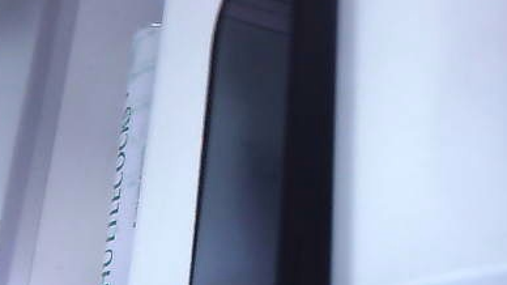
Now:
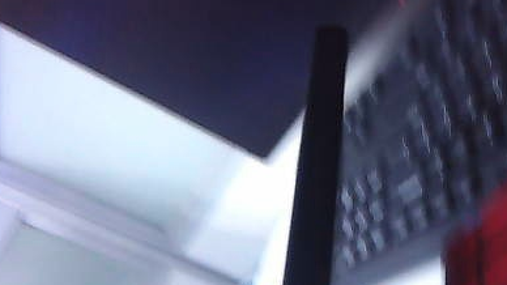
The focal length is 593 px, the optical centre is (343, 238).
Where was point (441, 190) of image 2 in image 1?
out of view
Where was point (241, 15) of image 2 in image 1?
out of view
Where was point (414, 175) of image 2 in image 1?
out of view
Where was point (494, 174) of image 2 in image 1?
out of view
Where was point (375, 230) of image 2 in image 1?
out of view
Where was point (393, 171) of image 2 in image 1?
out of view
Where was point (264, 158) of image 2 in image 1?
out of view
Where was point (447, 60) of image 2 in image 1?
out of view
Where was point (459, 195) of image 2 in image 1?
out of view
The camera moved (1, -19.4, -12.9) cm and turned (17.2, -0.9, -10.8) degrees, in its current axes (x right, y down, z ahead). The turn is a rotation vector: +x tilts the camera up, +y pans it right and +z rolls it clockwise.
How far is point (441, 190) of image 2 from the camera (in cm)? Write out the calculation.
Match in image 1: out of view, so can't triangulate
Estimated depth ≈ 29.5 cm
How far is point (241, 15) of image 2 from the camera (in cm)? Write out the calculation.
Match in image 1: out of view, so can't triangulate
Estimated depth ≈ 33.9 cm
